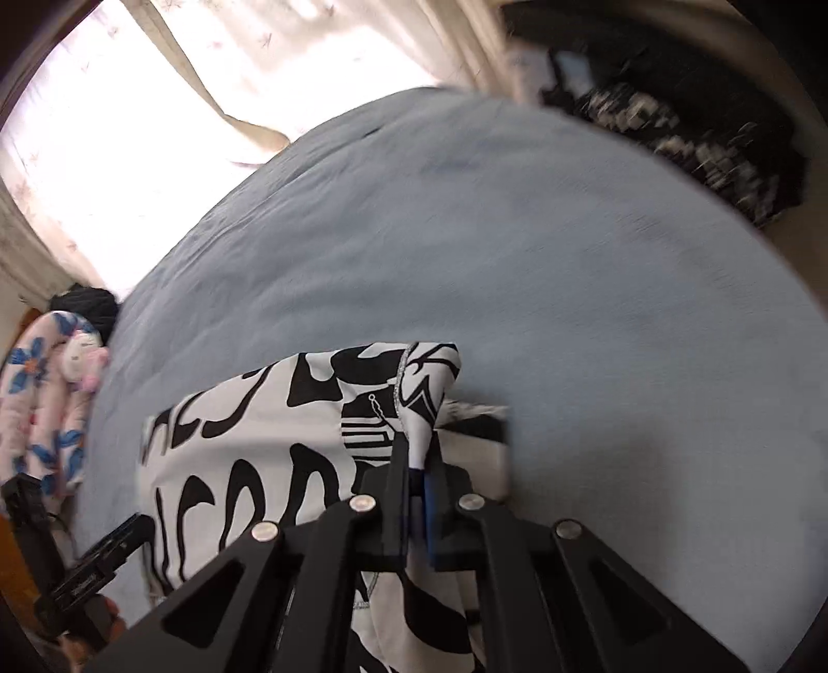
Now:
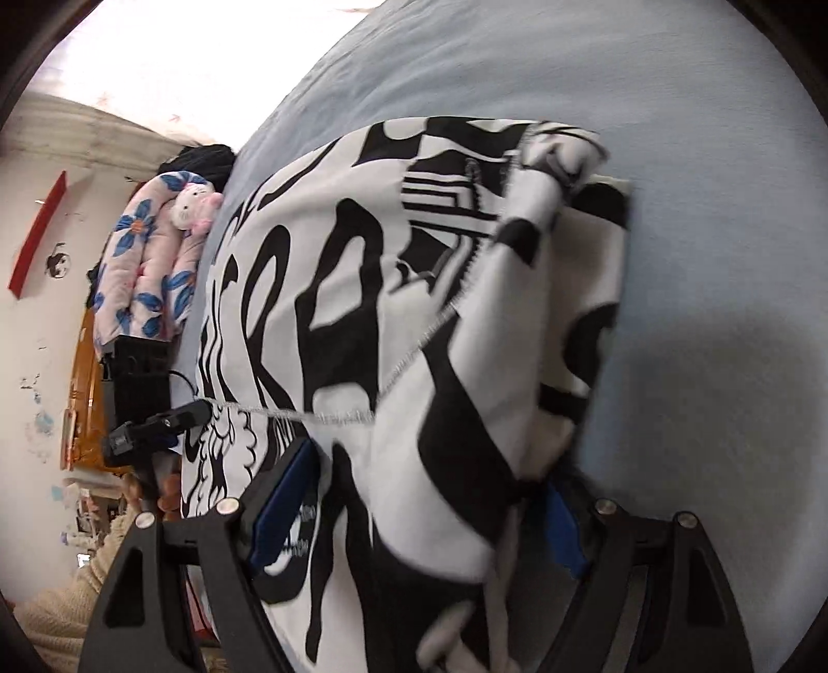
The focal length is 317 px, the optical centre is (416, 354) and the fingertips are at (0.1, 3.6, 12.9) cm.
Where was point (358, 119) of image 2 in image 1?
[263, 321]
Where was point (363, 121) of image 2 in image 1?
[269, 327]
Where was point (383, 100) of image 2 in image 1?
[286, 305]
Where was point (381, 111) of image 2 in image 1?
[285, 318]
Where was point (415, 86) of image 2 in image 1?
[318, 299]
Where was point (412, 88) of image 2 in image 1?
[314, 300]
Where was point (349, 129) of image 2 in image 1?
[255, 332]
